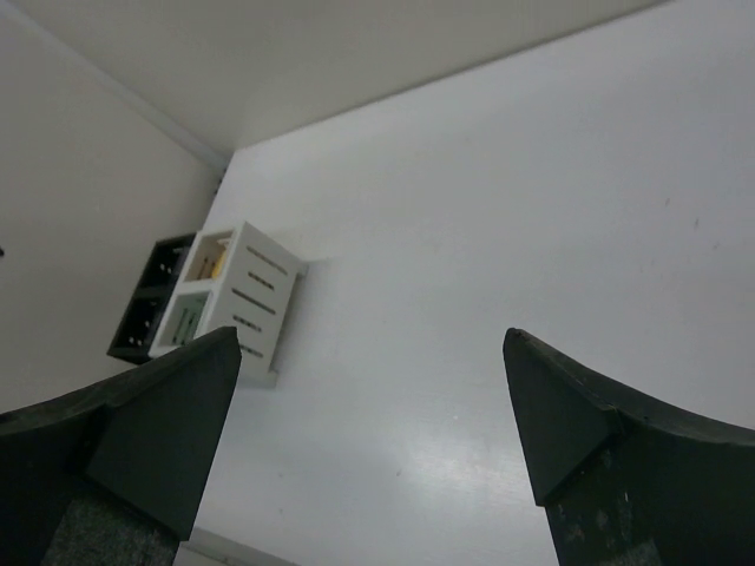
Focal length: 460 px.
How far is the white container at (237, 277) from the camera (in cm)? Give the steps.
True size ≈ 14.9 cm
Edge pixels: (177, 283), (285, 313)
Size in the image = √((285 - 177)² + (313 - 283)²) = 112 px
Depth = focal length × true size / size in the image = 460 × 14.9 / 112 = 61.2 cm
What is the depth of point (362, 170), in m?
0.74
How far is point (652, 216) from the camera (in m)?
0.45
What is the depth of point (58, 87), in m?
0.80
